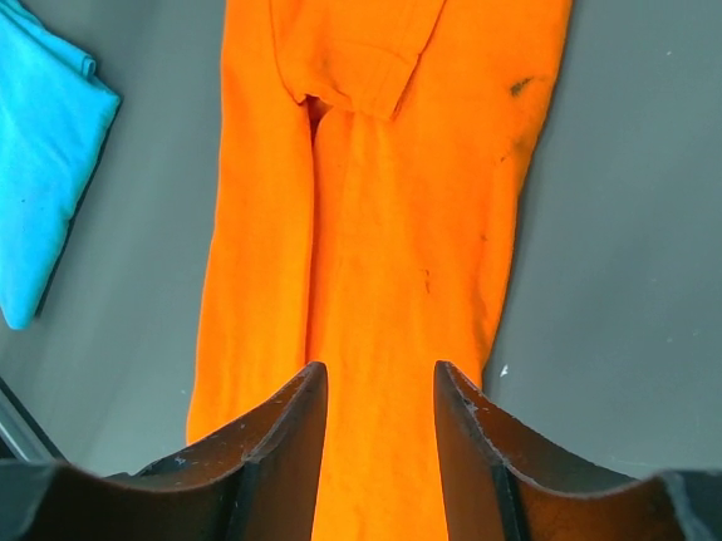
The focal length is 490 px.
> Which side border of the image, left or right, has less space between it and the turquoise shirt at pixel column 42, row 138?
left
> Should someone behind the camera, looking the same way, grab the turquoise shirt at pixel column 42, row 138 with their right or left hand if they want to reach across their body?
right
